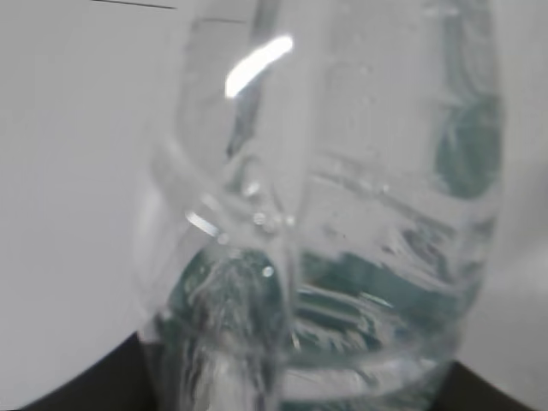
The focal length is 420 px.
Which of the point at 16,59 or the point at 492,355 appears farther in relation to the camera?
the point at 16,59

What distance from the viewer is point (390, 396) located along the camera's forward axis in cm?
8.8

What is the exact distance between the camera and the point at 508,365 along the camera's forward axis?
0.18 meters

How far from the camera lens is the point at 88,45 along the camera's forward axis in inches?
11.61

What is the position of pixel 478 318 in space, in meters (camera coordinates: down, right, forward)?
(0.059, 0.094, 0.199)

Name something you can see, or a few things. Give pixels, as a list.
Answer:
- bottle (325, 223)

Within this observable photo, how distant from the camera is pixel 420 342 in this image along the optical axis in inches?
3.55

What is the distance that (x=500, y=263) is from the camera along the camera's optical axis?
0.19 metres

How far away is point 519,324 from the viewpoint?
178mm

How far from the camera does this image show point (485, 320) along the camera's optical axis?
0.19 metres

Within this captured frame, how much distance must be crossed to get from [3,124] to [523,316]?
0.32 meters

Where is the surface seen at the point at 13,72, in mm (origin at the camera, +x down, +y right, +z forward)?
(-84, -182, 292)

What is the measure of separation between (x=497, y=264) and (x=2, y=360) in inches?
10.96

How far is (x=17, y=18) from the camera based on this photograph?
305 millimetres

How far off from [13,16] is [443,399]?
360 millimetres

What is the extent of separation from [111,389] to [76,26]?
299 millimetres

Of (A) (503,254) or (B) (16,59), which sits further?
(B) (16,59)
